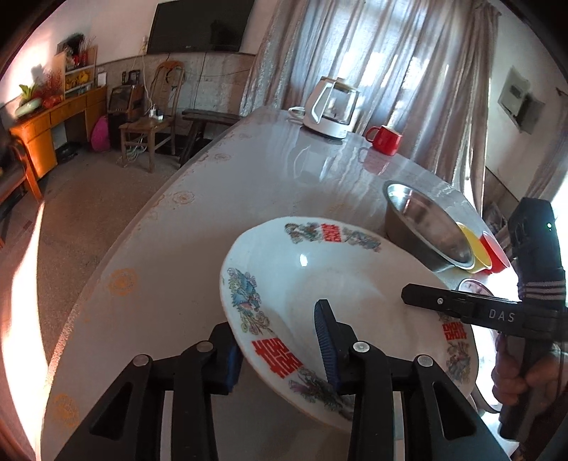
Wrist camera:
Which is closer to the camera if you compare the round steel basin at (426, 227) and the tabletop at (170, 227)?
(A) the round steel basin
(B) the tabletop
(B) the tabletop

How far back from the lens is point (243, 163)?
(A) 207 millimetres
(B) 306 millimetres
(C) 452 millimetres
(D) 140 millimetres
(B) 306 millimetres

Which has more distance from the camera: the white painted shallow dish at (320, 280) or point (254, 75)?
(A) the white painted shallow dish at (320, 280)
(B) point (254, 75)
(B) point (254, 75)

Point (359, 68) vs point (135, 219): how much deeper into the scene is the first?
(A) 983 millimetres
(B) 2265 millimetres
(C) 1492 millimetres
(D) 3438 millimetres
(A) 983 millimetres

